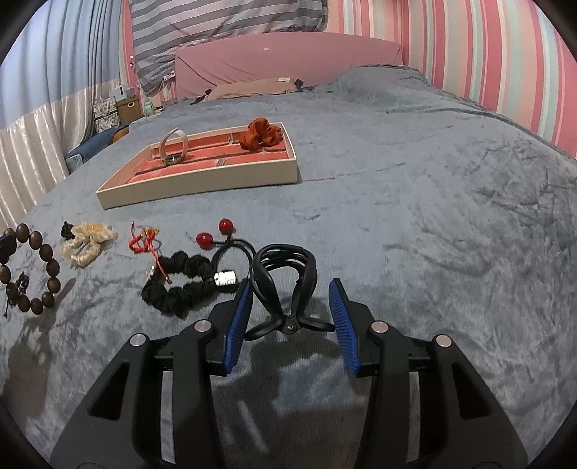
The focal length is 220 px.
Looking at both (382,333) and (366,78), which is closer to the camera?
(382,333)

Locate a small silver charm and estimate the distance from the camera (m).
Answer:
(225, 279), 0.163 m

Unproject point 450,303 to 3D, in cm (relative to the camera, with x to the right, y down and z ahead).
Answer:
(13.5, 6.2, 14.2)

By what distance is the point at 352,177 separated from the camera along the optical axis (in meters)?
0.307

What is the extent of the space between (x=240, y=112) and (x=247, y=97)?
63.5 cm

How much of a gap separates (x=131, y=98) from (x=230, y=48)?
110.1 centimetres

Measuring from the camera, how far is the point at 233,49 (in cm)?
135.9

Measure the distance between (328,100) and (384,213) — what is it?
0.976 m

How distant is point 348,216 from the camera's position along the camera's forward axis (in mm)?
234

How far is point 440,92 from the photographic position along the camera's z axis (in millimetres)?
889

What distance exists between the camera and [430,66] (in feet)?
3.447

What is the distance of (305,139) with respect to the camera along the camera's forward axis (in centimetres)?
46.1

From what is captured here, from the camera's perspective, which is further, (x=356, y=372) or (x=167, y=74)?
(x=167, y=74)

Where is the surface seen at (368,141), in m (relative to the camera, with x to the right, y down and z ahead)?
(0.174, -0.190, 0.437)

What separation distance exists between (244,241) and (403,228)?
0.160 metres

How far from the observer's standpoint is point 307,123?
57.5 cm

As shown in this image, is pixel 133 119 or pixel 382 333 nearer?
pixel 382 333

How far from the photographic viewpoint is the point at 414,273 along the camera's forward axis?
0.551 ft

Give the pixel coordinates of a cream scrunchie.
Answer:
(86, 241)

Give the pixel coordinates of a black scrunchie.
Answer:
(180,285)
